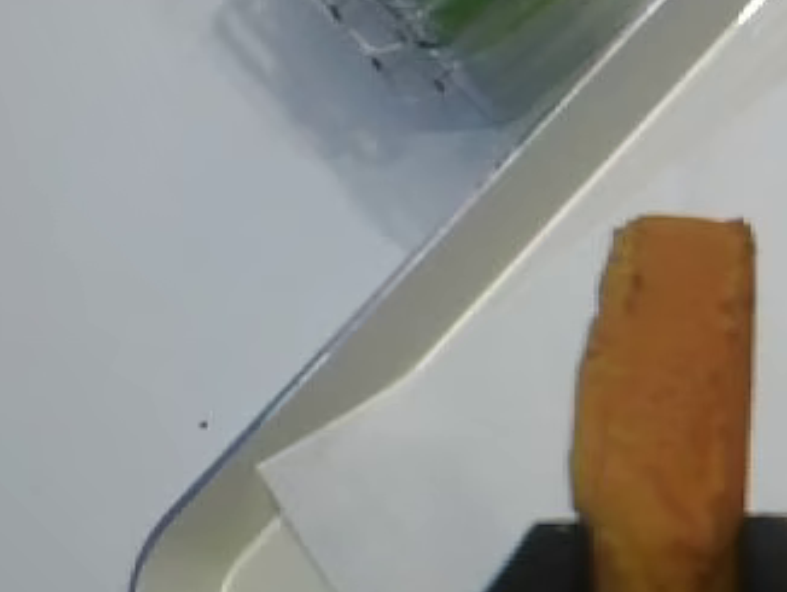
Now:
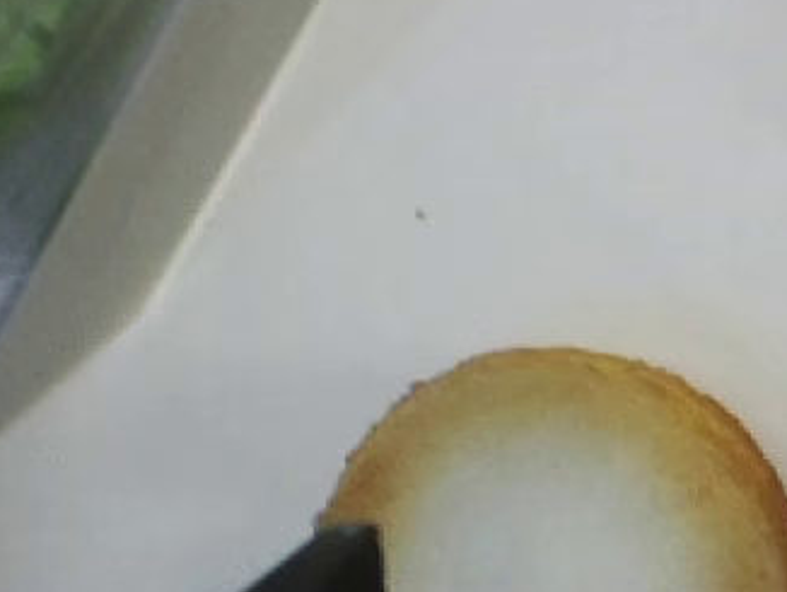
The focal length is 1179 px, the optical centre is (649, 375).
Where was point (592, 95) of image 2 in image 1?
out of view
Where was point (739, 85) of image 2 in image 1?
out of view
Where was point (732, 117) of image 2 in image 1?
out of view
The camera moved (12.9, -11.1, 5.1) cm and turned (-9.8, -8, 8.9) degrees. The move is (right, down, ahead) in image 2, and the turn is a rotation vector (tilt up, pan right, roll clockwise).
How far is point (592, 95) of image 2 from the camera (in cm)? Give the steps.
Match in image 1: out of view, so can't triangulate
Estimated depth ≈ 23.6 cm
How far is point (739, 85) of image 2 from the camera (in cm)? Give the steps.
Match in image 1: out of view, so can't triangulate
Estimated depth ≈ 22.3 cm
